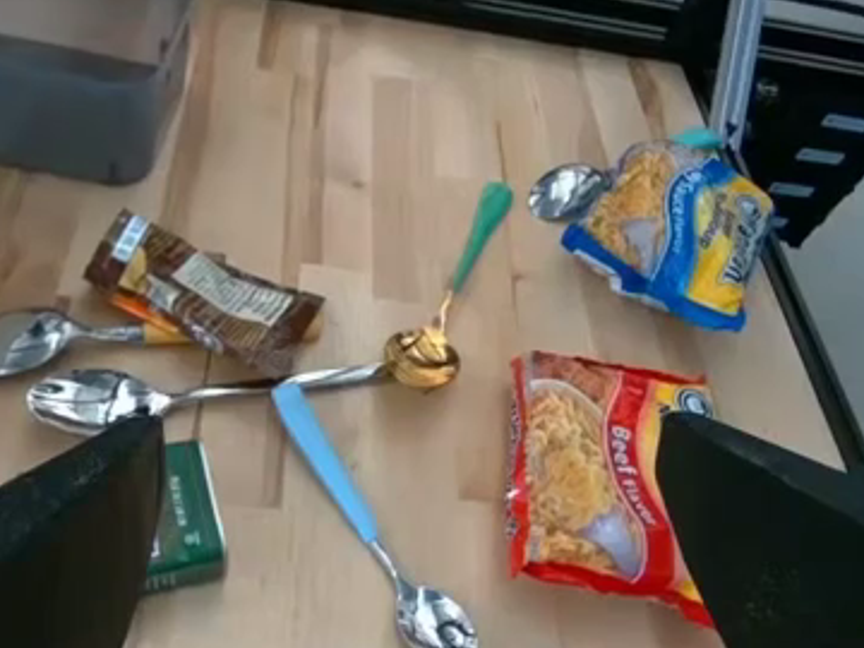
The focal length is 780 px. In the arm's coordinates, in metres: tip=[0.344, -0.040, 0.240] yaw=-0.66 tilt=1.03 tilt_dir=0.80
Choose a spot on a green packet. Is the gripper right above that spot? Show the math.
Green packet: pixel (190, 538)
Spot straight below the gripper: below the picture
Gap right in the picture ≈ -0.039 m
Gap up in the picture ≈ 0.073 m
Picture right, in the arm's axes = (cos(yaw), sin(yaw)) = (cos(-0.66), sin(-0.66)) = (0.790, -0.613)
Picture up, in the arm's axes = (-sin(yaw), cos(yaw)) = (0.613, 0.790)
Move = gap right × picture right + gap up × picture up = -0.039 × (0.790, -0.613) + 0.073 × (0.613, 0.790) = (0.014, 0.082) m
Goal = tip + move = (0.344, -0.040) + (0.014, 0.082) = (0.358, 0.042) m
Length of the move = √(0.014² + 0.082²) = 0.083 m
Lined up (within 0.02 m)? 0.083 ≥ 0.02, so no
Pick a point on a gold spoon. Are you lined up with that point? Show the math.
Gold spoon: pixel (421, 354)
Spot straight below the gripper: below the picture
Gap right in the picture ≈ 0.071 m
Gap up in the picture ≈ 0.189 m
Picture right, in the arm's axes = (cos(yaw), sin(yaw)) = (cos(-0.66), sin(-0.66)) = (0.790, -0.613)
Picture up, in the arm's axes = (-sin(yaw), cos(yaw)) = (0.613, 0.790)
Move = gap right × picture right + gap up × picture up = 0.071 × (0.790, -0.613) + 0.189 × (0.613, 0.790) = (0.172, 0.106) m
Goal = tip + move = (0.344, -0.040) + (0.172, 0.106) = (0.516, 0.066) m
Length of the move = √(0.172² + 0.106²) = 0.202 m
Lined up (within 0.02 m)? 0.202 ≥ 0.02, so no
